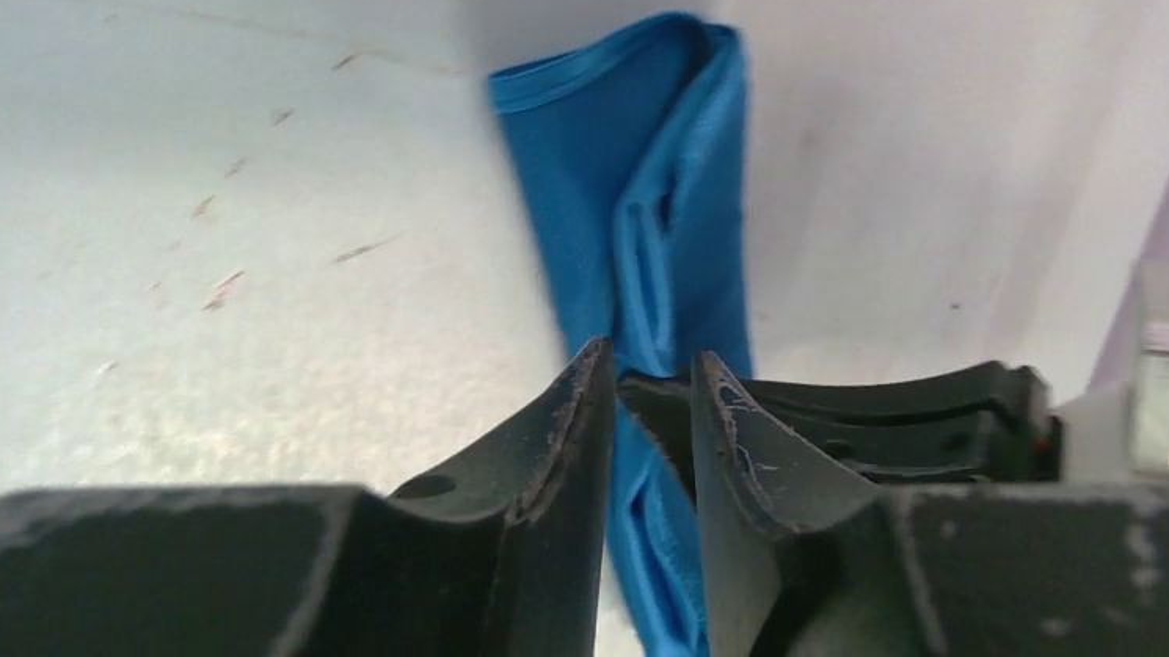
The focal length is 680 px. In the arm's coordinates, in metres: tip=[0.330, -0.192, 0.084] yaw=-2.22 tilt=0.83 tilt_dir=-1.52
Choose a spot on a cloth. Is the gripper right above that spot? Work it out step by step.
Cloth: at (620, 112)
Where the gripper would land: (489, 272)
Gap right in the picture ≈ 0.040 m
Gap up in the picture ≈ 0.044 m
Picture right, in the arm's axes = (cos(yaw), sin(yaw)) = (cos(-2.22), sin(-2.22)) = (-0.605, -0.797)
Picture up, in the arm's axes = (-sin(yaw), cos(yaw)) = (0.797, -0.605)
Move = gap right * picture right + gap up * picture up = 0.040 * (-0.605, -0.797) + 0.044 * (0.797, -0.605) = (0.011, -0.059) m
New position = tip + move = (0.330, -0.192) + (0.011, -0.059) = (0.341, -0.251) m
Length of the move = sqrt(0.011^2 + (-0.059)^2) = 0.060 m
Lined up (within 0.02 m)? 0.060 >= 0.02, so no
